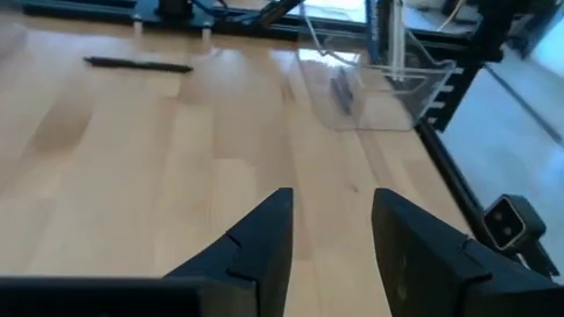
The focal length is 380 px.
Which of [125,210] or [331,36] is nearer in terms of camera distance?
[125,210]

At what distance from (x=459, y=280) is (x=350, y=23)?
69.4 centimetres

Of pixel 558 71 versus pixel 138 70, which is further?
pixel 558 71

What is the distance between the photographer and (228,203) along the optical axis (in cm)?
39.1

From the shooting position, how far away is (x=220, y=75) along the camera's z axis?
0.559 metres

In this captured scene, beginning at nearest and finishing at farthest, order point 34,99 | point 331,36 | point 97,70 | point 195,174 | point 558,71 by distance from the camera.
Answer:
point 195,174 → point 34,99 → point 97,70 → point 331,36 → point 558,71

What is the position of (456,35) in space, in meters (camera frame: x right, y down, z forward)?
(0.365, -0.257, 0.760)

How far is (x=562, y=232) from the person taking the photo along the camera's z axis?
1.587 metres

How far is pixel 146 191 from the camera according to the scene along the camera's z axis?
0.385 metres

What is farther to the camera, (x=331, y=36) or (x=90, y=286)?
(x=331, y=36)

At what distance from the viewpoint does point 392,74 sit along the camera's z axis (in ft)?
1.485

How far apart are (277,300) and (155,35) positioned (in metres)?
0.616

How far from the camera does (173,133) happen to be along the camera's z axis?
17.81 inches

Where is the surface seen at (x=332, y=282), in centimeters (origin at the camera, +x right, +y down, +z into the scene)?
(4.6, 11.2, 34.3)

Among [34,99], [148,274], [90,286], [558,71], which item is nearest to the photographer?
[90,286]

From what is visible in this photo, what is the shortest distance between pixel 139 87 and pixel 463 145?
1837 mm

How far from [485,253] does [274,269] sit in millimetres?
39

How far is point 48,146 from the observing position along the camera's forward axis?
410mm

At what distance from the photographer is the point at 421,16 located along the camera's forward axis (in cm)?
326.1

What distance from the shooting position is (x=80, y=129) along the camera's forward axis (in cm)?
43.4

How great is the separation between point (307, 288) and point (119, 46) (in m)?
0.458

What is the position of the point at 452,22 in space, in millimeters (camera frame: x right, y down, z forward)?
(1527, -1214, 3242)

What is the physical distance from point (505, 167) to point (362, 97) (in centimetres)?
171.9
